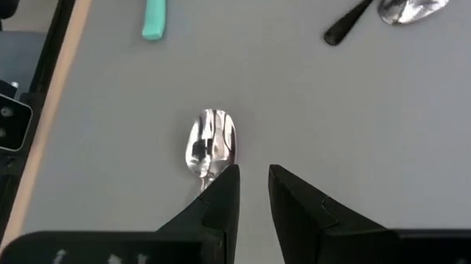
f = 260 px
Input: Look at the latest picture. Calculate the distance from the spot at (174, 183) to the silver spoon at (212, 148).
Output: 46 millimeters
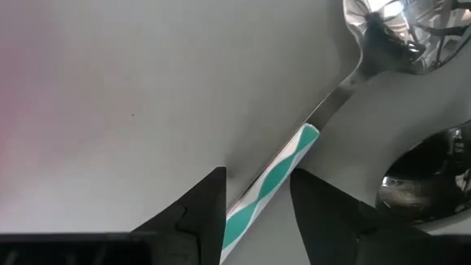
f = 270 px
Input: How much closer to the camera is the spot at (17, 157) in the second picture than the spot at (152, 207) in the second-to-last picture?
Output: 115 millimeters
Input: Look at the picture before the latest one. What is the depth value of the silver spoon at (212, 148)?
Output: 209 millimeters
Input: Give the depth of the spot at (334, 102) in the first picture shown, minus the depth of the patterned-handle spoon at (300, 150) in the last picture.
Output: 141 millimeters
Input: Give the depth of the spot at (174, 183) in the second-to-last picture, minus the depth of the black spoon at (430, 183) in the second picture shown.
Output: 132 millimeters
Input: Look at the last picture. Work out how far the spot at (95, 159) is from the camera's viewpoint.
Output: 97 millimeters
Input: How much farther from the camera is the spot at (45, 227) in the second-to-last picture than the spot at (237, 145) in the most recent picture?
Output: 129 millimeters
